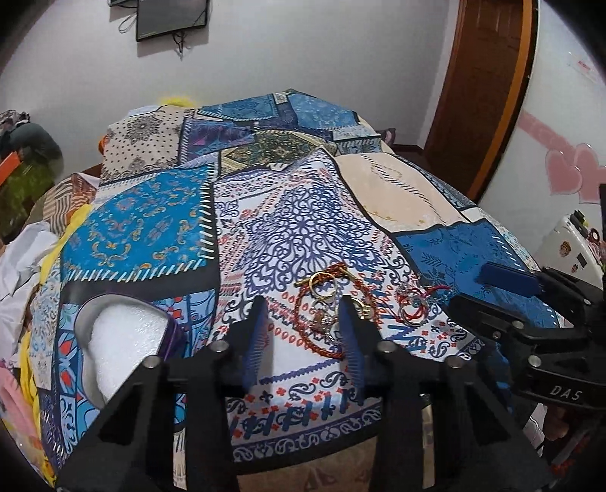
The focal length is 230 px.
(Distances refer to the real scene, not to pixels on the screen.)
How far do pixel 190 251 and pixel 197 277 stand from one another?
0.038m

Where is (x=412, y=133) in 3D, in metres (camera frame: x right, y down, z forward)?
(1.033, -1.053, 1.864)

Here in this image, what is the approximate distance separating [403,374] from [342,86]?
172.7 cm

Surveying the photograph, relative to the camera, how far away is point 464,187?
1465mm

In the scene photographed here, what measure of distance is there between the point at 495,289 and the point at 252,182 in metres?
0.299

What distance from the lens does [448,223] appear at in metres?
0.248

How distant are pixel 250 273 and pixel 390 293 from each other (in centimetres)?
10.3

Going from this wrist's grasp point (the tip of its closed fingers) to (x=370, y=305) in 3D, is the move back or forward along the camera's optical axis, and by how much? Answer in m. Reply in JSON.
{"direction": "forward", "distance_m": 0.020}

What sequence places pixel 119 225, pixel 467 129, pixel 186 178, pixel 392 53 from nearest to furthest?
1. pixel 119 225
2. pixel 186 178
3. pixel 392 53
4. pixel 467 129

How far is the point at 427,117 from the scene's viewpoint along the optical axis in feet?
5.703

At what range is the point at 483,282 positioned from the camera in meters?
0.154

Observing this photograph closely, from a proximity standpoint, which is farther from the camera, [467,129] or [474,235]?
[467,129]

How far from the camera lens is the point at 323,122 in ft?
2.046

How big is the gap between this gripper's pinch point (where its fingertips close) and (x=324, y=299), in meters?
0.027

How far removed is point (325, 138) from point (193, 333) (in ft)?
1.725

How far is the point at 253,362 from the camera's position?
0.081 meters

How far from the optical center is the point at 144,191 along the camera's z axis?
0.941ft

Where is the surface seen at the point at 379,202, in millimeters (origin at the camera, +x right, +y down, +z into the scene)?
(89, -49, 262)

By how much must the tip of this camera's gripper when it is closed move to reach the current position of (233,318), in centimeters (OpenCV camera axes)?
(-4.4, 1.3, 0.8)

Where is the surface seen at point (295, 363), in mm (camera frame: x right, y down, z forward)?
(-5, 69, 121)

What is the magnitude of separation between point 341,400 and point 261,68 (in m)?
1.517

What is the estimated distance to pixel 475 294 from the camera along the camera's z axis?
149 mm

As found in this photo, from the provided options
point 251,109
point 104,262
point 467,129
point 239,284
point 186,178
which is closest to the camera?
point 239,284

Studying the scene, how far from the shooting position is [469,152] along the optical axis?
53.11 inches

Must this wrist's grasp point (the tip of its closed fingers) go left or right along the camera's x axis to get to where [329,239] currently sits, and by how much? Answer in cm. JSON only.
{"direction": "right", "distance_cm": 2.1}

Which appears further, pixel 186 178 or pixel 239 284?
pixel 186 178

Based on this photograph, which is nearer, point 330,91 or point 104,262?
point 104,262
